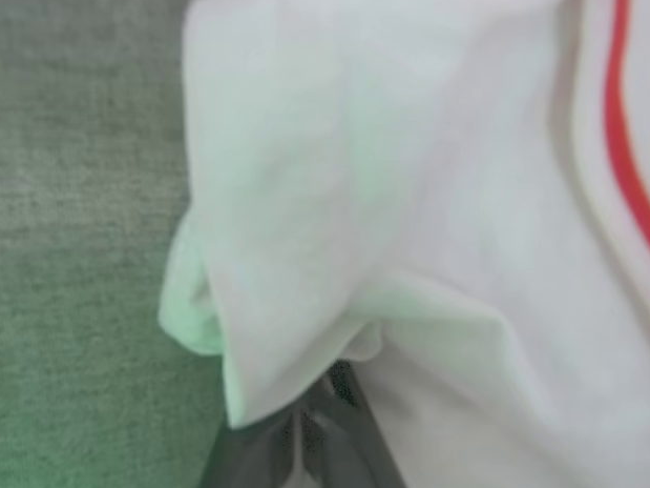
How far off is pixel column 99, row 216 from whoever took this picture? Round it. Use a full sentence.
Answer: Pixel column 99, row 216 is at a depth of 3 in.
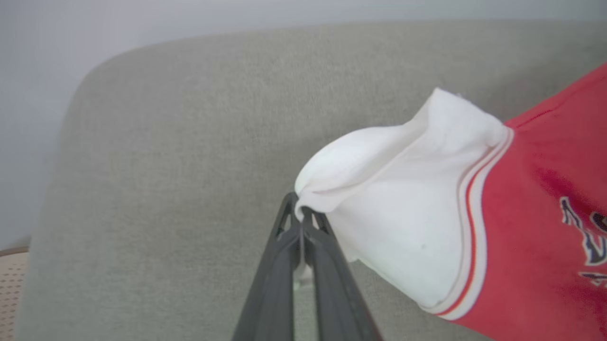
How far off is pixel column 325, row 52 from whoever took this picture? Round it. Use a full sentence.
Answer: Pixel column 325, row 52 is at a depth of 11 in.
